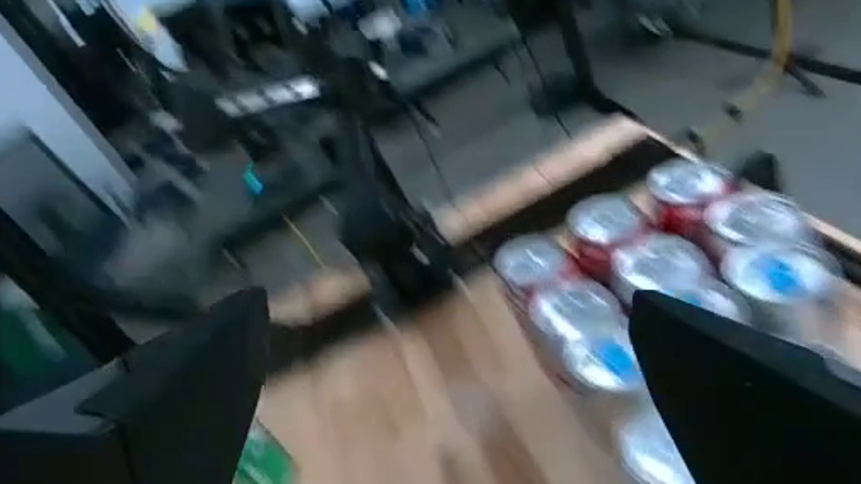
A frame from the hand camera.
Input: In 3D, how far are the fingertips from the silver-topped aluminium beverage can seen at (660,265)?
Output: About 315 mm.
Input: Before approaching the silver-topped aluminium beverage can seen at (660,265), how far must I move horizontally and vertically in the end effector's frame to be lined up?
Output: Right: 160 mm, then down: 110 mm.
